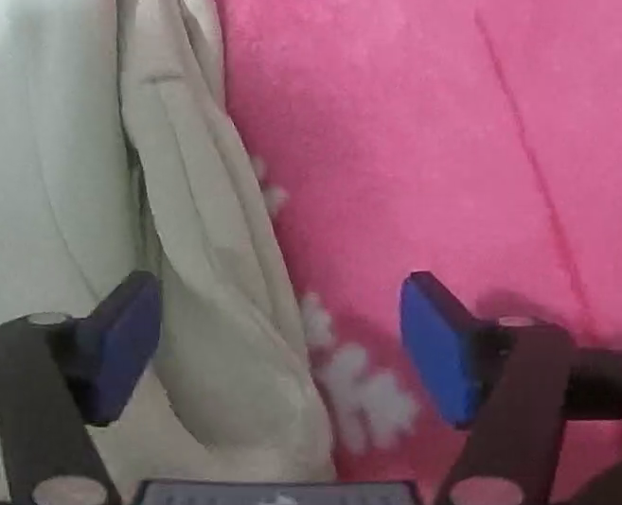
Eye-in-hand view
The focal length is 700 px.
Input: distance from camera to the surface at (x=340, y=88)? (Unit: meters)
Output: 0.227
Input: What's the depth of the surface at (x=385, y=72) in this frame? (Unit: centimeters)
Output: 21.8
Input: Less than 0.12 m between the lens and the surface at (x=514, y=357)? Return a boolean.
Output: True
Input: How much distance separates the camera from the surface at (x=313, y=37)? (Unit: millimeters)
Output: 235
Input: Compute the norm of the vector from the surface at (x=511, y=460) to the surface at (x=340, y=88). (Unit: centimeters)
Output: 17.7
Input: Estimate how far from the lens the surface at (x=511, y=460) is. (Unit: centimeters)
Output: 6.8
